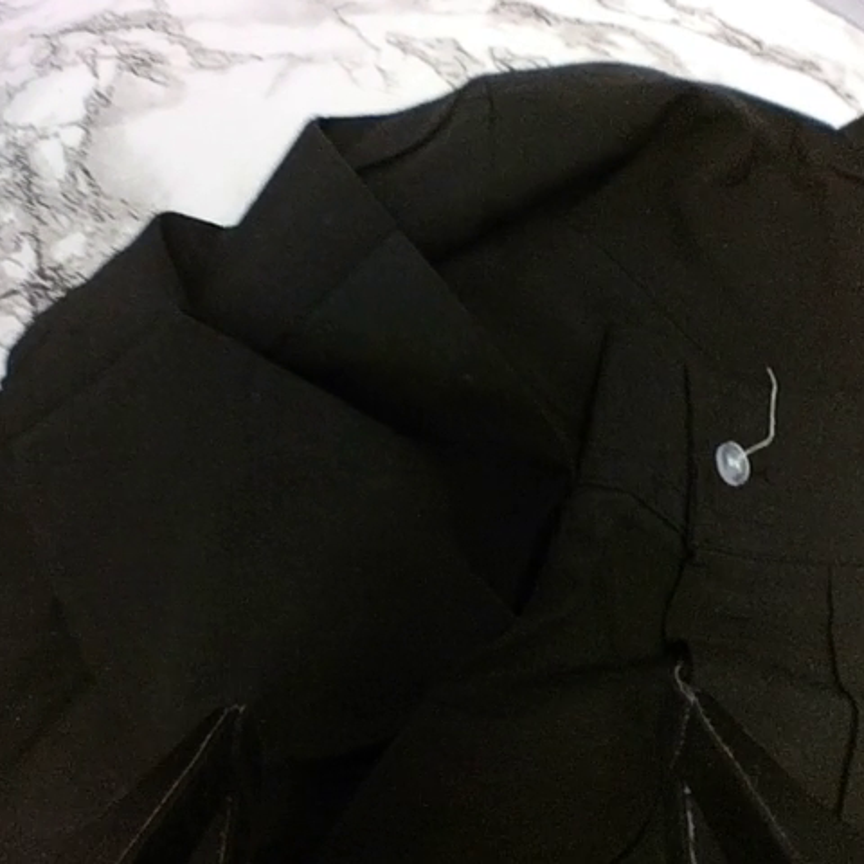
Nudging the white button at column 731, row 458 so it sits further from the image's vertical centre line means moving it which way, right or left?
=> Right
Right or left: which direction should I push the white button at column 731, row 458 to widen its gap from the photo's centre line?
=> Right
